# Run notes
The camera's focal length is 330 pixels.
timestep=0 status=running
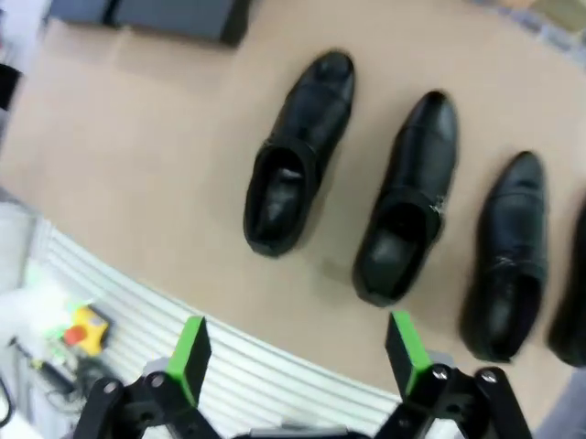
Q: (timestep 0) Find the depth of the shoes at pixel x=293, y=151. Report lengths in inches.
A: 12.9 inches
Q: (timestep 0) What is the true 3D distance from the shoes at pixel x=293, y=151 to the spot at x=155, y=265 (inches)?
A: 10.8 inches
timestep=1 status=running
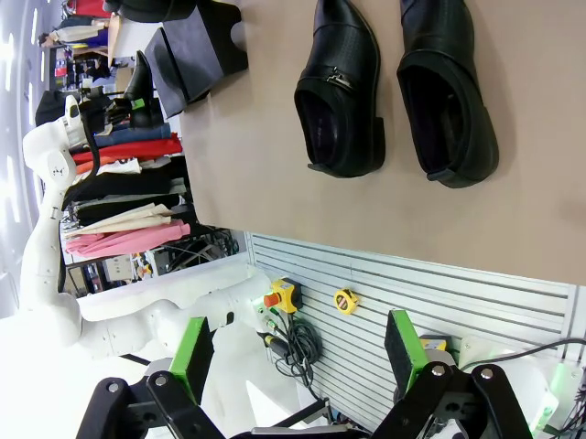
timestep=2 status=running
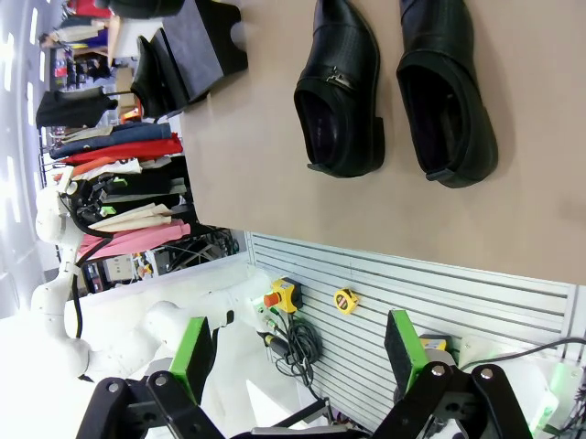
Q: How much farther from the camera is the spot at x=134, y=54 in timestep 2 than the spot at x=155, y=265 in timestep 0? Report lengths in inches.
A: 112.7 inches
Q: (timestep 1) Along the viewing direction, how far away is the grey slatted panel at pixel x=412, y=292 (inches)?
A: 24.3 inches
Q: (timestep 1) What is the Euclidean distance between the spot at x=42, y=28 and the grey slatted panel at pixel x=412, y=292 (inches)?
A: 307.7 inches
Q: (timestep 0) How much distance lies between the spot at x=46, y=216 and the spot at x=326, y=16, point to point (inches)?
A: 23.0 inches
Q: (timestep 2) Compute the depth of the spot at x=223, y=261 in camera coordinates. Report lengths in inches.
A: 90.7 inches
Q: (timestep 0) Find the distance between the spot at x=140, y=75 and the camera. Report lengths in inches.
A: 18.1 inches
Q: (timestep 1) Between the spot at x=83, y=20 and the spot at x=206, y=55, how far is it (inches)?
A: 157.5 inches
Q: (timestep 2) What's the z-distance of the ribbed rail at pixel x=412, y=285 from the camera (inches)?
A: 24.2 inches
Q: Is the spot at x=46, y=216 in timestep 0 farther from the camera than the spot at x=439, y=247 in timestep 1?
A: yes
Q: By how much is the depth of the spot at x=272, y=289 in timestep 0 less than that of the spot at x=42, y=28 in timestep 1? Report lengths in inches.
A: 159.9 inches
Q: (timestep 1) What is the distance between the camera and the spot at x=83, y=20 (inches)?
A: 116.5 inches
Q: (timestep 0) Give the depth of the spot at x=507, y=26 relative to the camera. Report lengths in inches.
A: 14.7 inches
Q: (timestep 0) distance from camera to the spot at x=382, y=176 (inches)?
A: 16.1 inches
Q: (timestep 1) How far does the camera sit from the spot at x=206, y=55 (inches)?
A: 24.9 inches
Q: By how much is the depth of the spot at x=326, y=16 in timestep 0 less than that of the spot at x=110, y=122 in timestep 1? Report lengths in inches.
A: 13.2 inches
